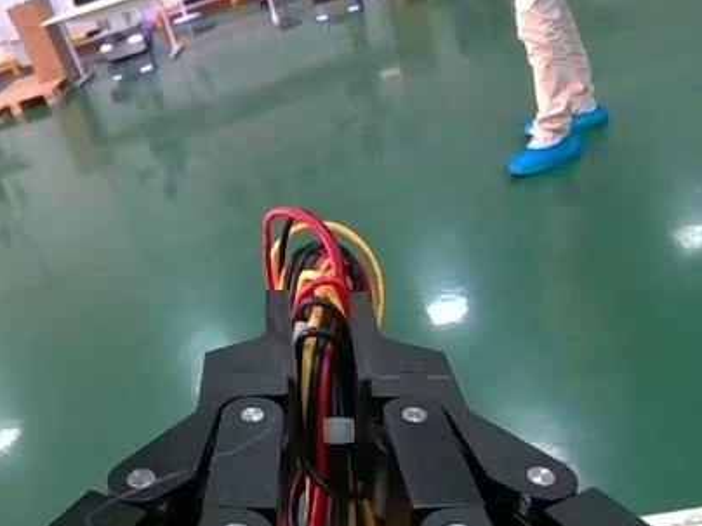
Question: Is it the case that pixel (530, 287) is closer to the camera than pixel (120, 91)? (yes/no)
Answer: Yes

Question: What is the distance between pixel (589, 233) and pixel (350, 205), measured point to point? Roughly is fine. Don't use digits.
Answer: Ninety-nine centimetres

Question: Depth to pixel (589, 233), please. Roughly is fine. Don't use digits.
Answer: Two hundred forty-nine centimetres

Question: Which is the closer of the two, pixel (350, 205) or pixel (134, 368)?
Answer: Pixel (134, 368)

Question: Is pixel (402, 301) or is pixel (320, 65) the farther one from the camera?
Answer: Pixel (320, 65)

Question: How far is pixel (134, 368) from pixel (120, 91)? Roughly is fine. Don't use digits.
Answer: Four hundred forty-seven centimetres

